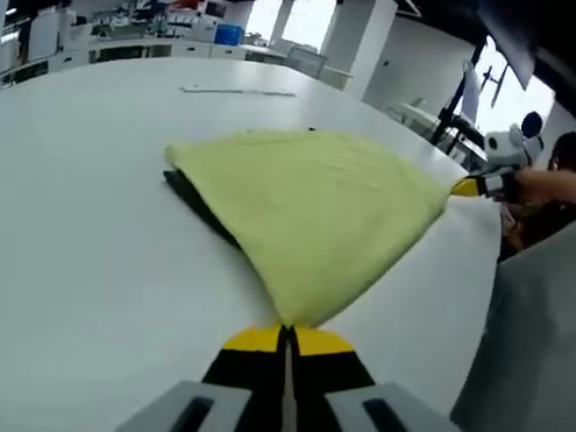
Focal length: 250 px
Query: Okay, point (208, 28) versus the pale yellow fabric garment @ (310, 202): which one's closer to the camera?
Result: the pale yellow fabric garment @ (310, 202)
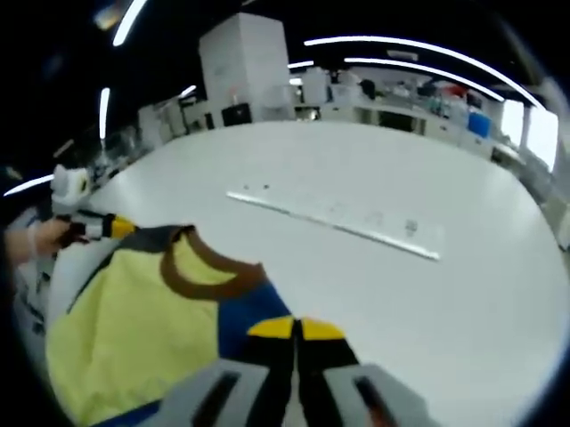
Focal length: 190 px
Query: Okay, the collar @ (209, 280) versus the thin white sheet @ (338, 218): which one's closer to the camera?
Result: the collar
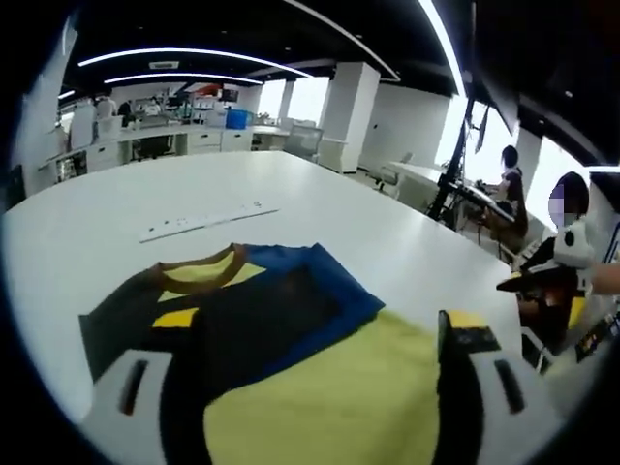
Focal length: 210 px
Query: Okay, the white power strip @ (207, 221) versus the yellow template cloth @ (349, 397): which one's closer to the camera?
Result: the yellow template cloth
